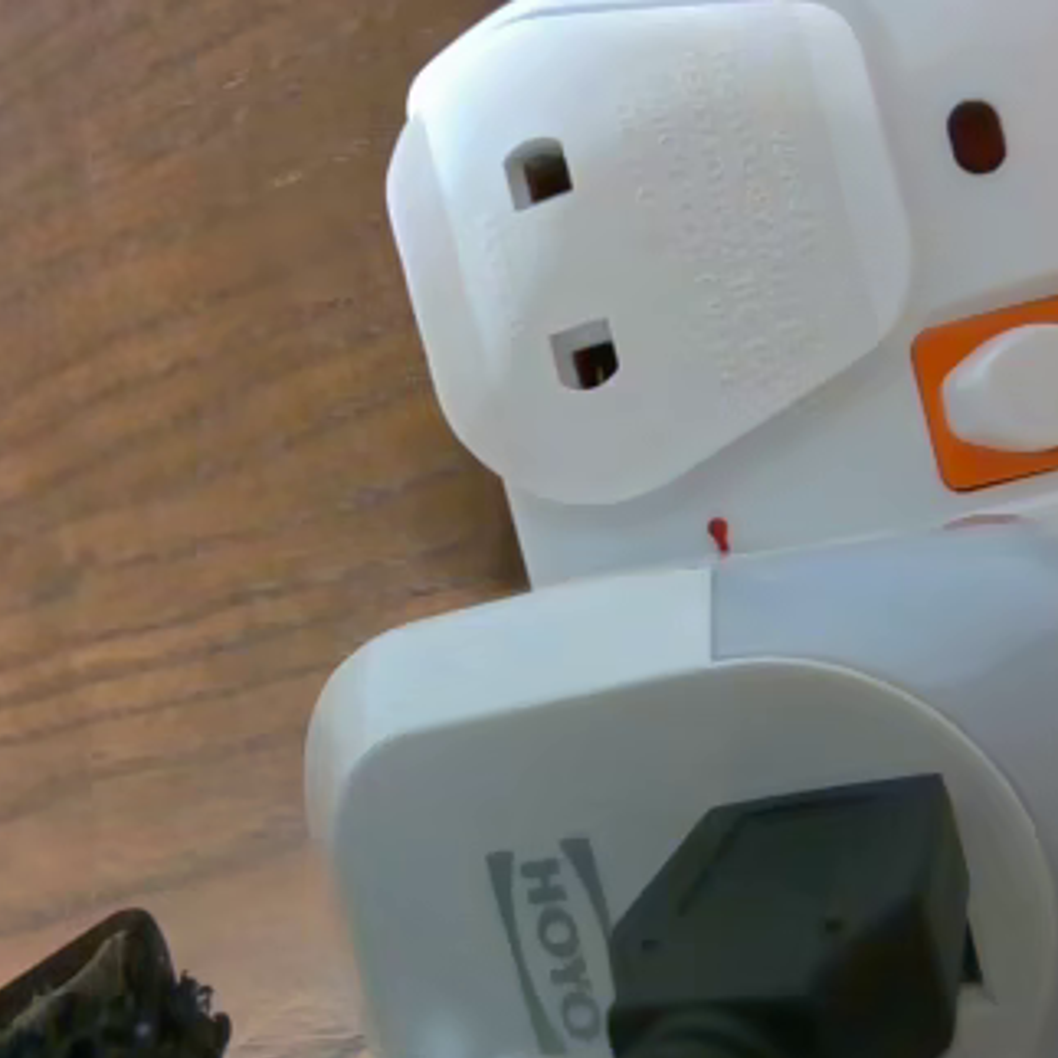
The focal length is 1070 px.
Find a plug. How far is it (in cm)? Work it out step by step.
Pixel: (650, 214)
Edge pixels: (413, 294), (892, 170)
Size in pixels = sqrt((892 - 413)^2 + (294 - 170)^2) = 495 px
Actual size: about 4.6 cm
Distance = focal length * actual size / size in pixels = 1070 * 4.6 / 495 = 9.9 cm
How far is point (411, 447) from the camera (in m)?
0.14
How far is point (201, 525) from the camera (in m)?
0.15
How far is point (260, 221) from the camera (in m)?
0.14
